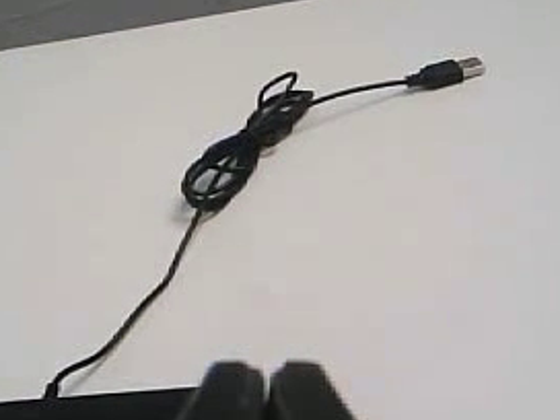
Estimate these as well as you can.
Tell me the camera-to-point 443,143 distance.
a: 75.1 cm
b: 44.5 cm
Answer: b
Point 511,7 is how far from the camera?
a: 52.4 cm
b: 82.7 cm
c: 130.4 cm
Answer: a
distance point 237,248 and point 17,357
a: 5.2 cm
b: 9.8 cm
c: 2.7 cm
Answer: b
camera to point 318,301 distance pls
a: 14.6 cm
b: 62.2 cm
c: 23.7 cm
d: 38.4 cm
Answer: d
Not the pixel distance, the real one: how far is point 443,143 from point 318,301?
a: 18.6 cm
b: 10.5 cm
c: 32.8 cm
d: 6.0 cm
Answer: b
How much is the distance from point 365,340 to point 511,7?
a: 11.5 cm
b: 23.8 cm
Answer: b
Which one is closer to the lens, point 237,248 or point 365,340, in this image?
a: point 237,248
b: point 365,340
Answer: b
